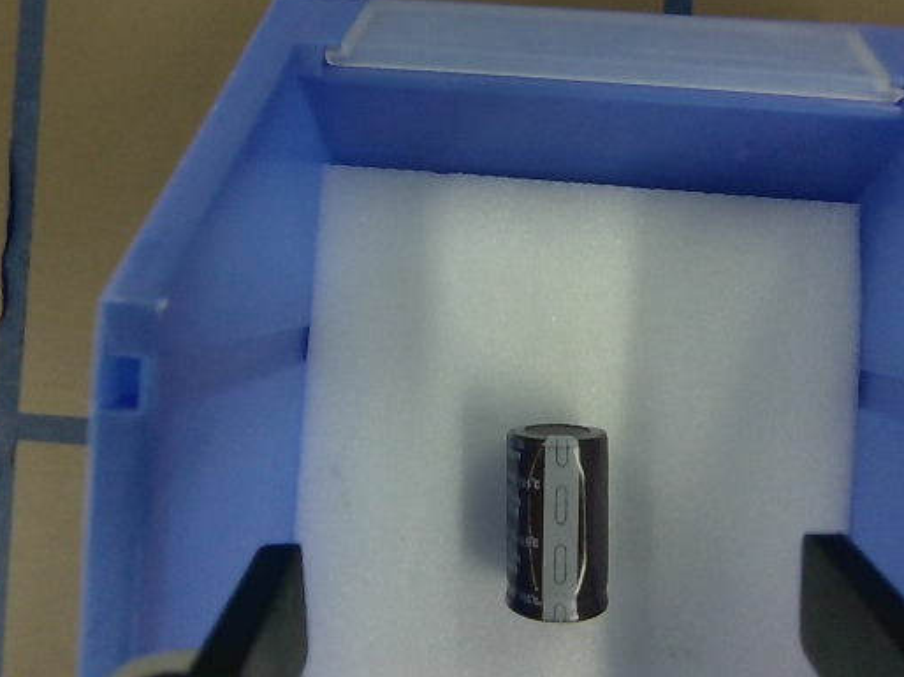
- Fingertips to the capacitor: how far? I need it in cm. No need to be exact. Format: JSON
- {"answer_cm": 8}
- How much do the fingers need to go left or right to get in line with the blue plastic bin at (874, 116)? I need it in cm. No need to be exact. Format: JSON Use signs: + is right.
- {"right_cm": 10}
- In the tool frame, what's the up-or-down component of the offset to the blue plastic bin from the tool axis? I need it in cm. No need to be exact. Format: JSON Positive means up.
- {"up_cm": 9}
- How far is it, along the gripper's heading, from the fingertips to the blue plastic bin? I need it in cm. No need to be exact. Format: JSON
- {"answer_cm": 8}
